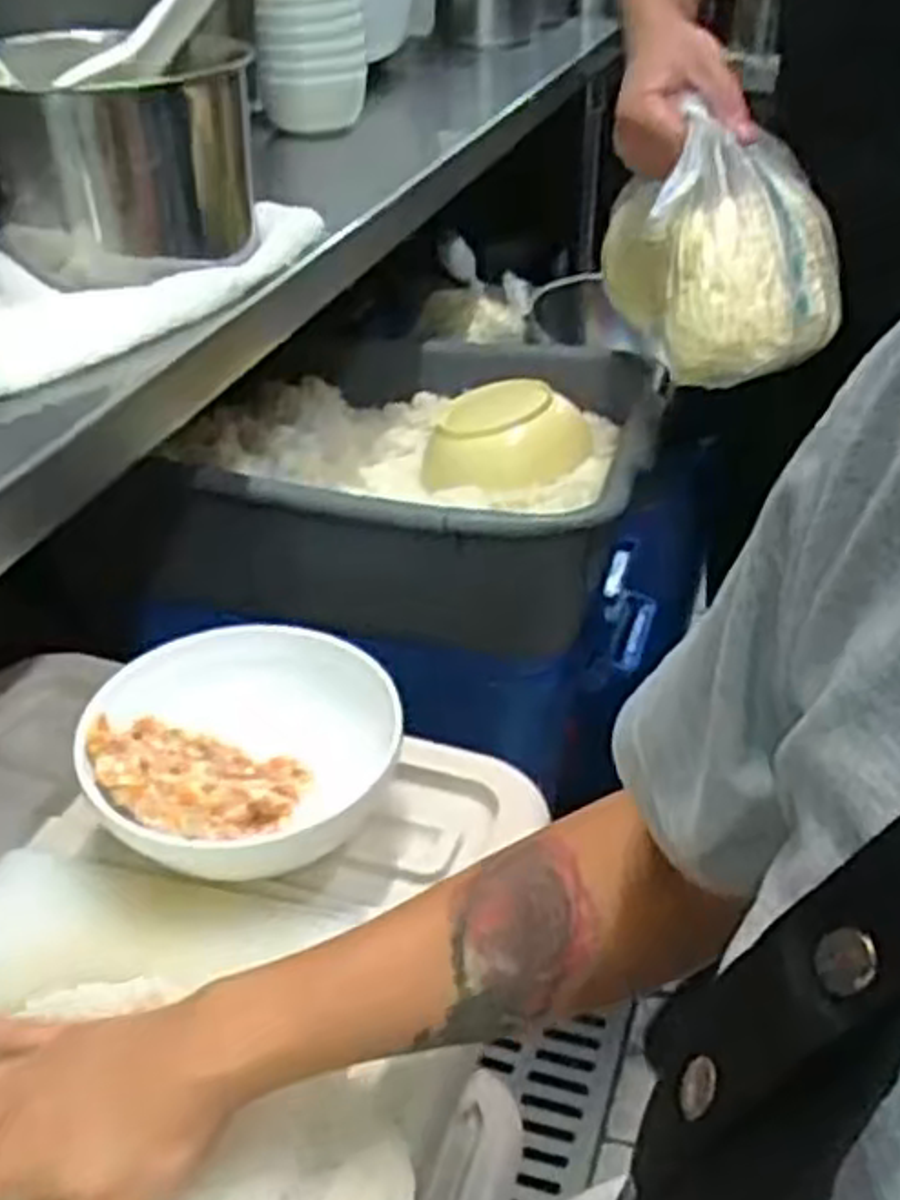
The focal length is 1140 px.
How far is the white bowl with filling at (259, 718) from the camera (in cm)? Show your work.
Edge pixels: (72, 749), (401, 749)
Physical size ≈ 17.8 cm
Apparent size = 401 - 72 = 329 px
Distance = focal length * physical size / apparent size = 1140 * 17.8 / 329 = 61.7 cm
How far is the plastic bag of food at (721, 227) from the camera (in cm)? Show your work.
Edge pixels: (695, 99), (695, 388)
Physical size ≈ 19.0 cm
Apparent size = 388 - 99 = 289 px
Distance = focal length * physical size / apparent size = 1140 * 19.0 / 289 = 74.9 cm
